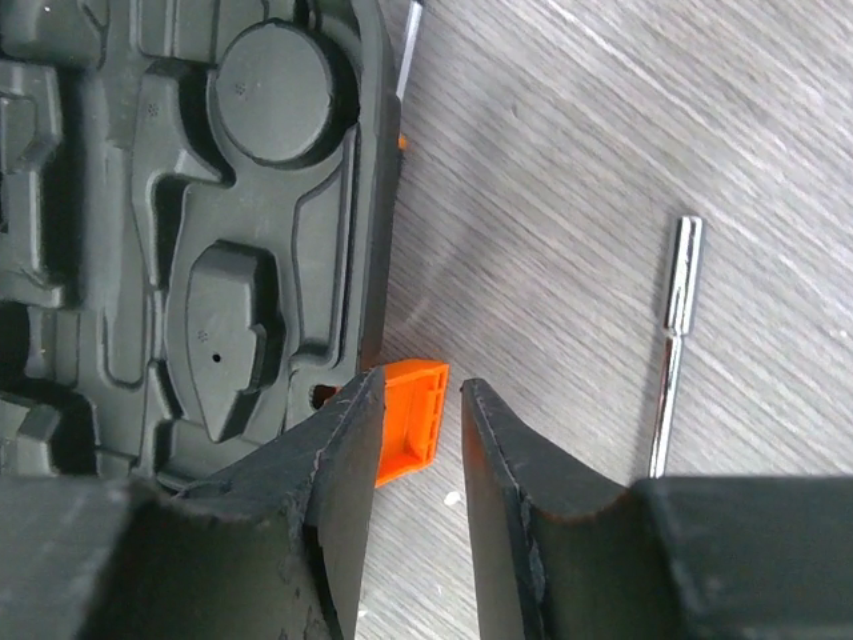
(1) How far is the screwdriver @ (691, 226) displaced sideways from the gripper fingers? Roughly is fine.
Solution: Right by 8 centimetres.
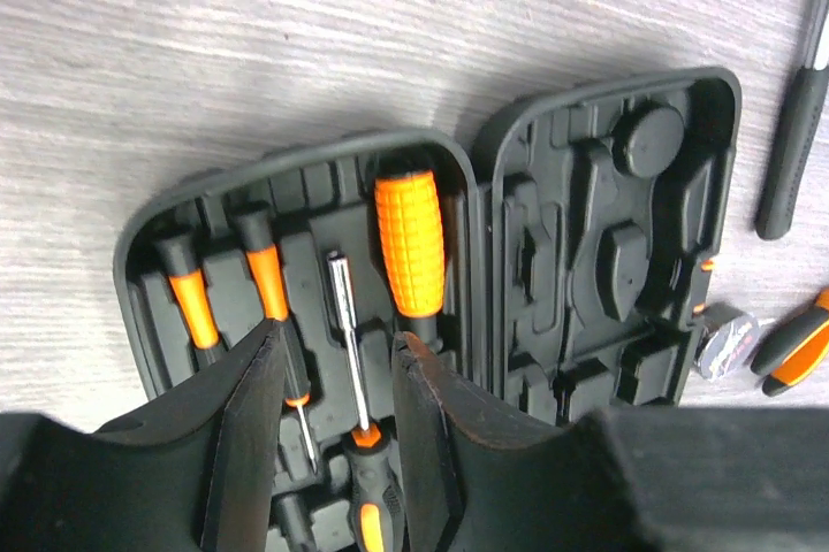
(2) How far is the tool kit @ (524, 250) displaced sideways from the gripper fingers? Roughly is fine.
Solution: Right by 9 centimetres.
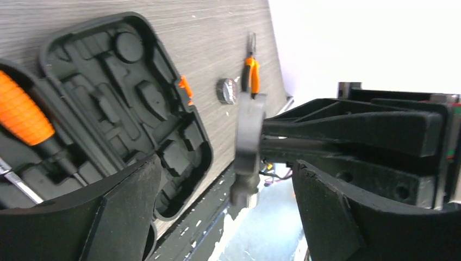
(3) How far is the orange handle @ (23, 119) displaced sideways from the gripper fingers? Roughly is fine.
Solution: Left by 17 centimetres.
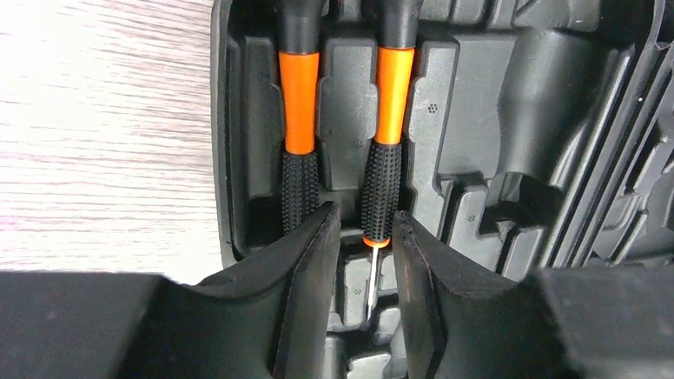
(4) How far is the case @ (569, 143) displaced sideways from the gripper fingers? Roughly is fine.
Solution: Right by 8 centimetres.
